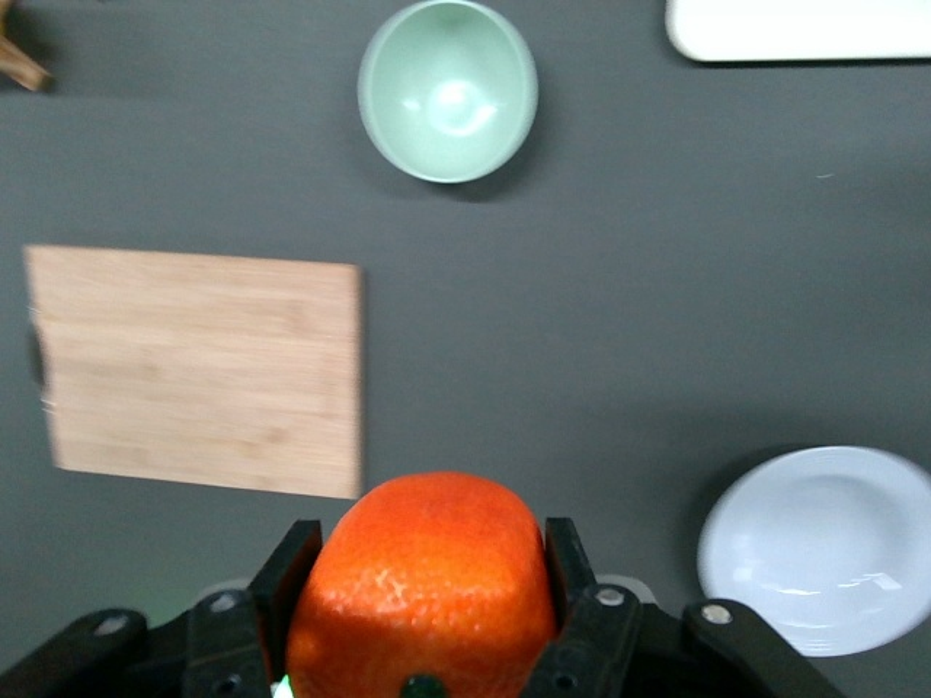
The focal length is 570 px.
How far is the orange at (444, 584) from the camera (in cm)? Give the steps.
Actual span ≈ 5.5 cm
Edge pixels: (306, 584), (547, 584)
Apparent span = 547 − 306 = 241 px
Depth = focal length × actual span / apparent span = 570 × 5.5 / 241 = 13.0 cm
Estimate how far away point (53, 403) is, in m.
0.589
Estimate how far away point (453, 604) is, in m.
0.117
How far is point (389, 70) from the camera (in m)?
0.461
